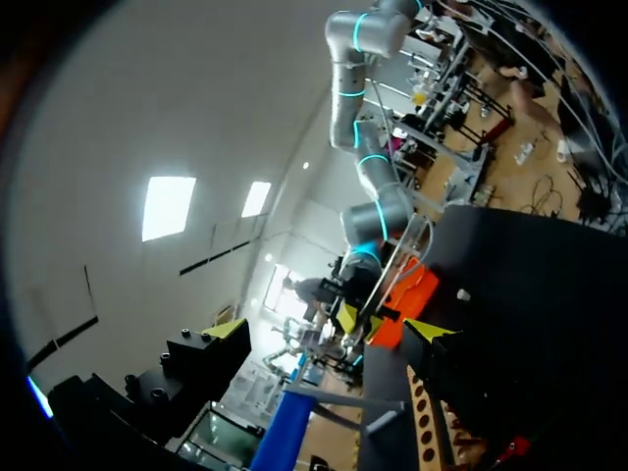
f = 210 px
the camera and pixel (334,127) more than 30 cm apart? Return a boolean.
true
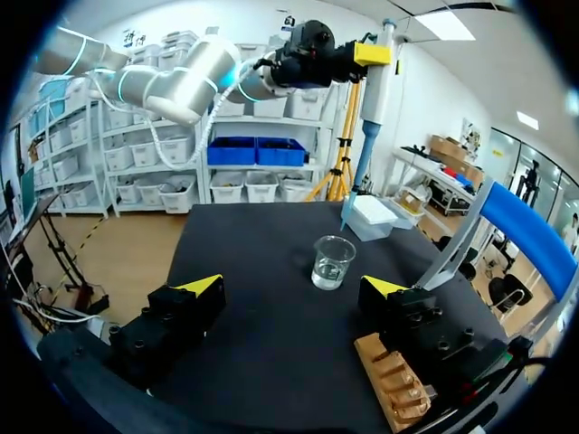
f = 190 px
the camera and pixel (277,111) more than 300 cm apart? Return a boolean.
false
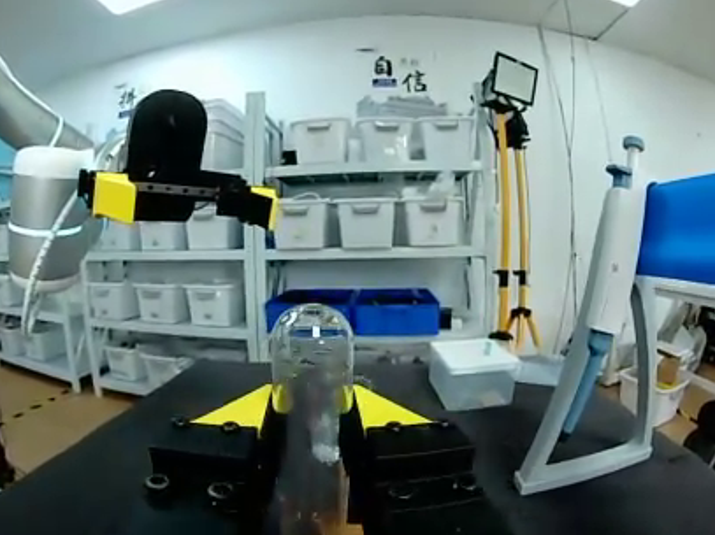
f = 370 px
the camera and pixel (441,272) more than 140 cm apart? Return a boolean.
true
